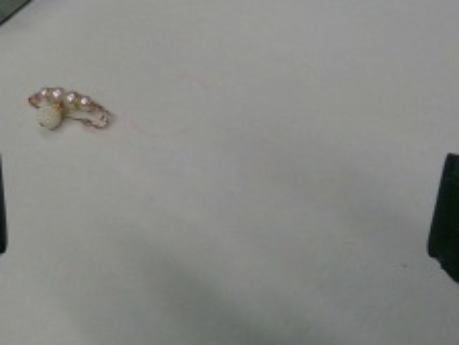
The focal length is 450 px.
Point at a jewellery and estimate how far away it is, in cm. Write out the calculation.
Position in the image: (58, 105)
Edge pixels: (37, 109), (105, 109)
Size in the image = 105 - 37 = 68 px
Physical size ≈ 3.6 cm
Distance from the camera = focal length × physical size / size in the image = 450 × 3.6 / 68 = 23.8 cm
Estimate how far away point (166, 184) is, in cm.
18.8
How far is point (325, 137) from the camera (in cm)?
18.2
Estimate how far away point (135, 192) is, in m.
0.190
